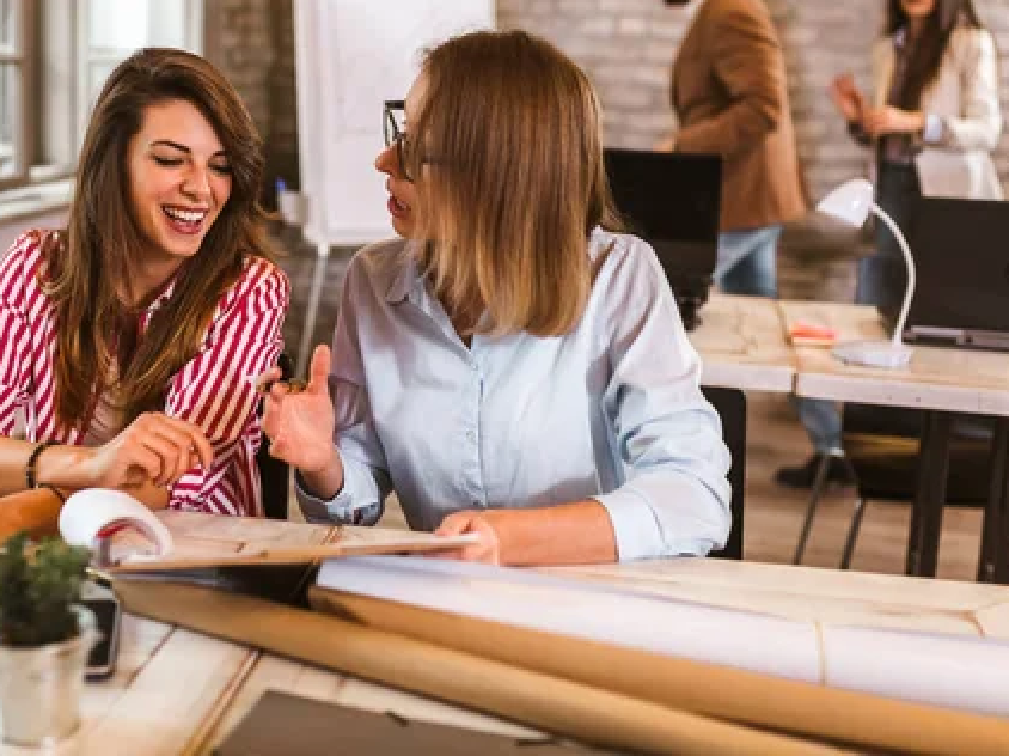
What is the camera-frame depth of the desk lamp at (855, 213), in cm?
258.8
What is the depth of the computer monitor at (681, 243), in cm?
297.9
